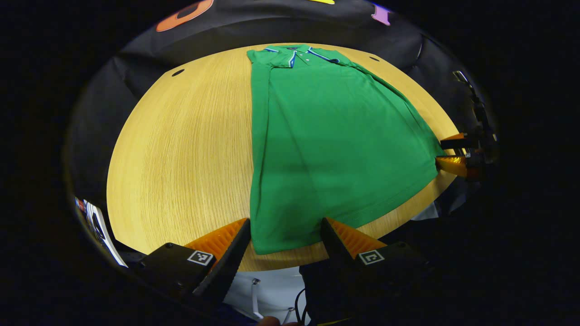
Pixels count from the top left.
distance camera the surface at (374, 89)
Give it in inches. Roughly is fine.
9
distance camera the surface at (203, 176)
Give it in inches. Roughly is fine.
6
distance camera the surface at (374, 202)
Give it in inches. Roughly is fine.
5
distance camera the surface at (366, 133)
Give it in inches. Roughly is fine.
7
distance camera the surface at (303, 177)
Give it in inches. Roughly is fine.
6
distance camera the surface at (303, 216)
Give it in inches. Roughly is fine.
5
